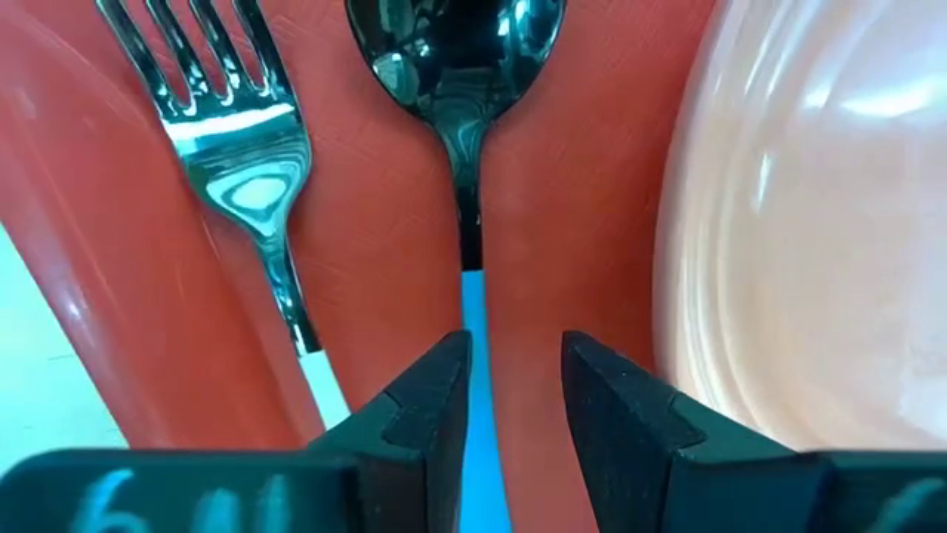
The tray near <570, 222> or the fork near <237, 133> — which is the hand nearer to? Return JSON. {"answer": "tray"}
